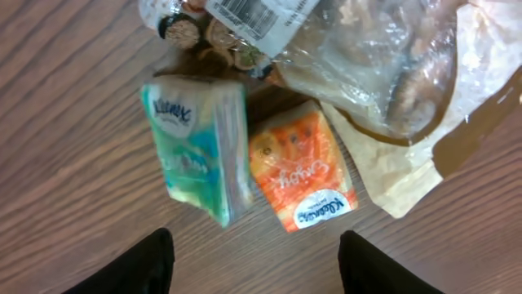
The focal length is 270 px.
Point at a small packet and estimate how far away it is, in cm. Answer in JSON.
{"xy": [298, 166], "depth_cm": 15.7}
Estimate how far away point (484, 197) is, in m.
0.218
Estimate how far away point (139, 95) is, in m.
0.154
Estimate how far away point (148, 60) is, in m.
0.146
